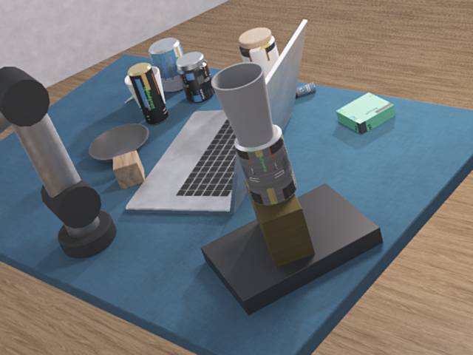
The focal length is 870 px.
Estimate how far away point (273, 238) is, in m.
1.343
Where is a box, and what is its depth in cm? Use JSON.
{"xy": [256, 265], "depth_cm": 139.2}
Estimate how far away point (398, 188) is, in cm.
150.9
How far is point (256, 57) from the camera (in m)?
1.857
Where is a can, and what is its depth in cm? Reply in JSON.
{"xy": [267, 170], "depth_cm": 131.3}
